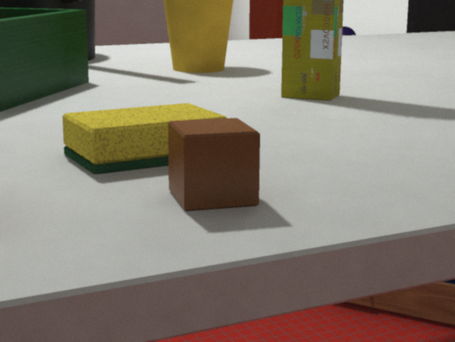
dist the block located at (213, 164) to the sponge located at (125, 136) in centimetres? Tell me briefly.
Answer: About 9.6 centimetres apart.
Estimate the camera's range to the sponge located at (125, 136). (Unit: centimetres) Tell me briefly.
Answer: The camera is 49.8 centimetres from the sponge located at (125, 136).
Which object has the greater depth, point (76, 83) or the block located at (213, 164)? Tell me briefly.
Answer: That's point (76, 83).
